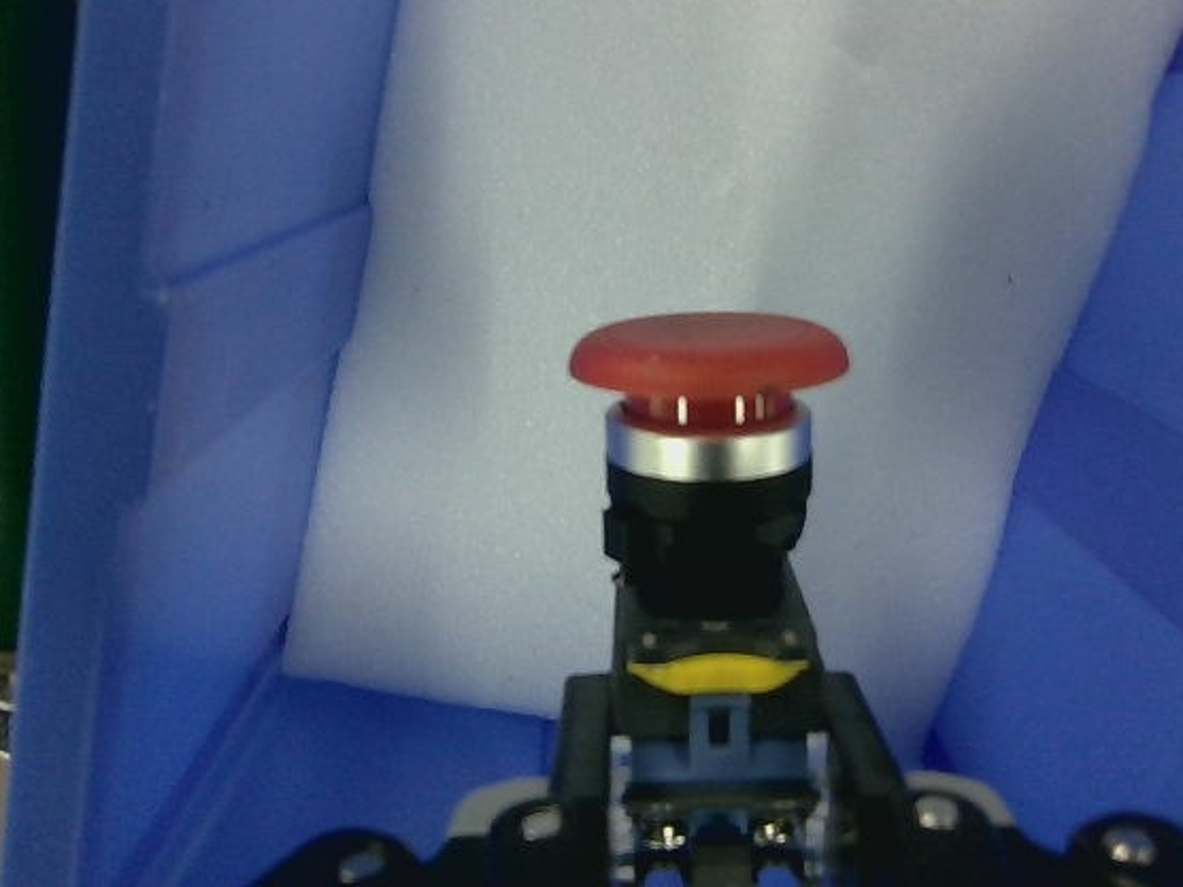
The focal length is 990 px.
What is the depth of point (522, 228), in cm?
23.3
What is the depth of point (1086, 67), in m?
0.227
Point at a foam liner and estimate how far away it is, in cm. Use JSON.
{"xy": [841, 98], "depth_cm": 22.8}
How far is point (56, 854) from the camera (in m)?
0.146
